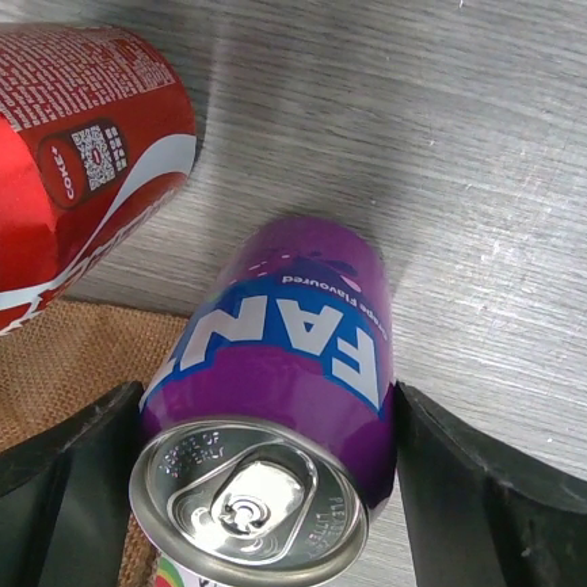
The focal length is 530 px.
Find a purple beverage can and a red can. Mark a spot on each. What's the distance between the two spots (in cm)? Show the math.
Purple beverage can: pixel (262, 477), depth ≈ 11.1 cm
Red can: pixel (12, 148), depth ≈ 9.7 cm
Gap across the image ≈ 7.9 cm
Depth gap = 11.1 − 9.7 = 1.4 cm
Straight-line distance = √(gap across the image² + depth gap²) = √(7.9² + 1.4²) = 8.0 cm
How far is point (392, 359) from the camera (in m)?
0.152
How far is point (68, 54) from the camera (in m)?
0.126
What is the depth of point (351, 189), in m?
0.190
